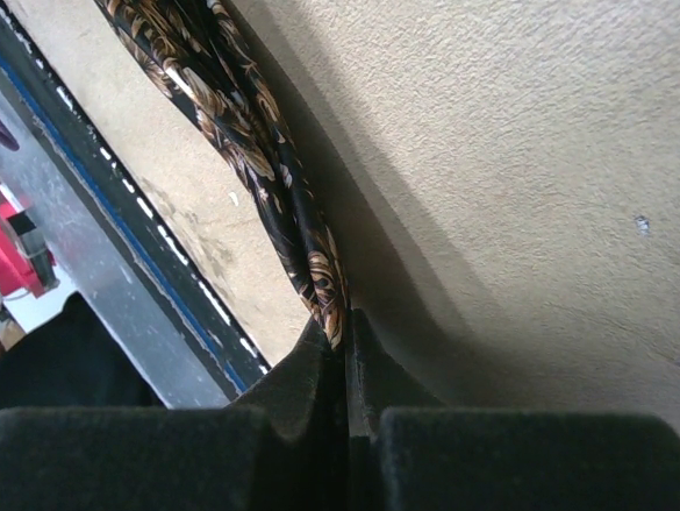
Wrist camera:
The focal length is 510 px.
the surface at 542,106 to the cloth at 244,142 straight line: 6.4cm
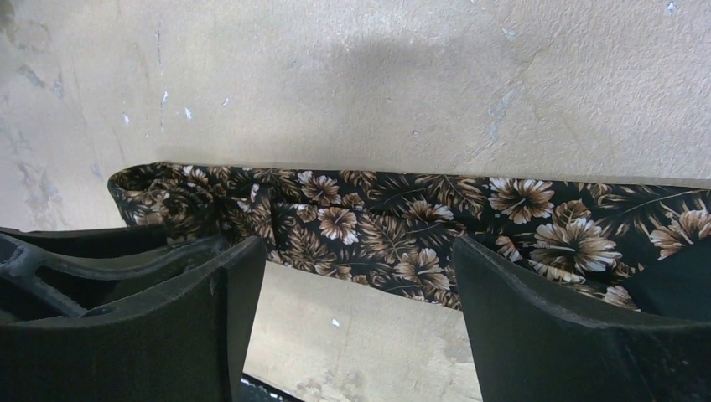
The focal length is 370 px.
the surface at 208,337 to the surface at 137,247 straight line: 13.9cm
